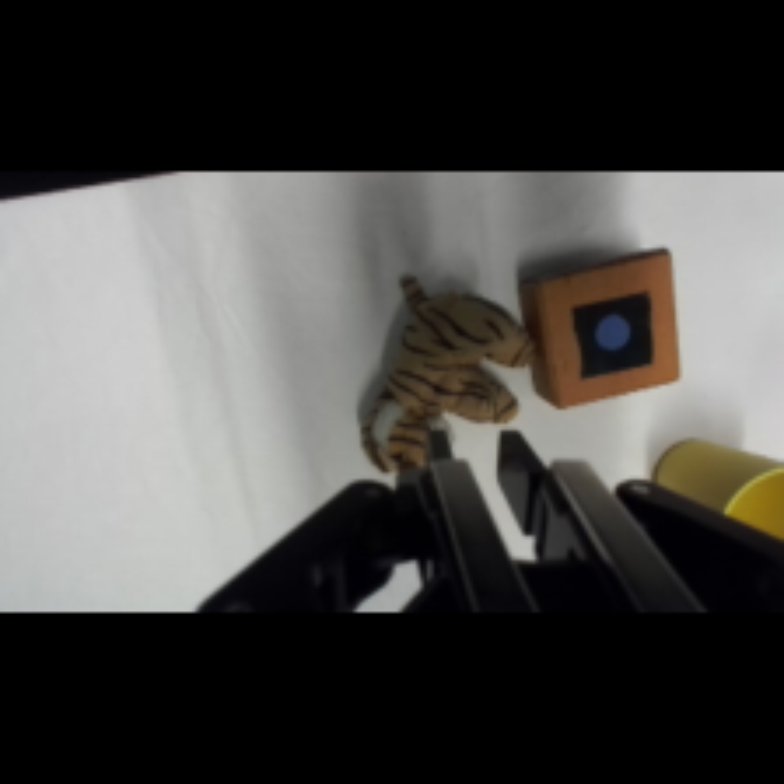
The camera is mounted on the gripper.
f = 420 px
Which vertical edge of the picture, right or left, is nearest to the yellow cup? Answer in JSON.

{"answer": "right"}

Suppose a toss meant for the tiger hit the yellow cup instead. Did it go wide to the left or right of the target, as seen by the camera? Answer in JSON.

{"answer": "right"}

A tool is carried from the brown block at (575, 323) straight over to the tiger. Does it head left or right in the picture? Answer in JSON.

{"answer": "left"}

